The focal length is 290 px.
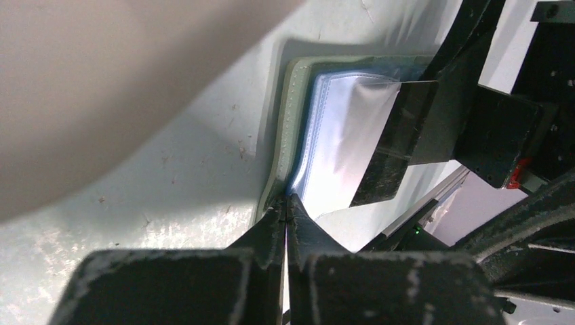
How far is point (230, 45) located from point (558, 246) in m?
0.121

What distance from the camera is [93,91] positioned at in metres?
0.071

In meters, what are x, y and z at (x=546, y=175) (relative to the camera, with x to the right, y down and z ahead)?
(0.135, 0.007, 0.151)

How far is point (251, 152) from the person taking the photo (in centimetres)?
12.2

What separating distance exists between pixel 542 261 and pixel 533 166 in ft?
0.266

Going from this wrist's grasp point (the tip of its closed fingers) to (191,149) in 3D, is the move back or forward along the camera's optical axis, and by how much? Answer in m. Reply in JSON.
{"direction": "back", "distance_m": 0.050}

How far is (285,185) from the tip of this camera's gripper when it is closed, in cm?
1.0

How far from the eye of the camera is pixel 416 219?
440 mm

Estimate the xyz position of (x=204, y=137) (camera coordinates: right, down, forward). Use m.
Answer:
(-0.030, -0.009, 0.101)

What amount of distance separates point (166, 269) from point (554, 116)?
19.0 centimetres

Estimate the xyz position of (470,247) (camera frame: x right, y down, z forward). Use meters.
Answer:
(0.059, 0.028, 0.094)

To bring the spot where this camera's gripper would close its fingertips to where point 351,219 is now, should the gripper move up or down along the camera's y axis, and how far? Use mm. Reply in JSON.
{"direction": "down", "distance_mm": 30}

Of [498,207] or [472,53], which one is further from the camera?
[498,207]

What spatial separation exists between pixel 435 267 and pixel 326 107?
0.099m

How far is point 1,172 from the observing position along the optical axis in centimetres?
6.6

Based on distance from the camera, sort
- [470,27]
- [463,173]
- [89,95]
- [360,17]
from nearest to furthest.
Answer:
[89,95]
[360,17]
[470,27]
[463,173]

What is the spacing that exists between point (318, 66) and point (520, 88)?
5.02 inches

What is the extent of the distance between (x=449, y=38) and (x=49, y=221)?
7.99 inches

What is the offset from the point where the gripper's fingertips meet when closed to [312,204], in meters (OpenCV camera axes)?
(0.015, 0.004, 0.013)

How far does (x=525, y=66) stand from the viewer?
161 millimetres

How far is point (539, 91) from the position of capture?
0.154 m

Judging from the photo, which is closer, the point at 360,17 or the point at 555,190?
the point at 555,190

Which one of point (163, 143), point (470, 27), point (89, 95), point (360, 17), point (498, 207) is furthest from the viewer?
point (498, 207)

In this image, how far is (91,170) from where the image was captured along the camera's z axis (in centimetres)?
8.0

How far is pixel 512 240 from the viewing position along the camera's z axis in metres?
0.090

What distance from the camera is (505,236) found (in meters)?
0.090

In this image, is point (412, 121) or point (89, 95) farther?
point (412, 121)
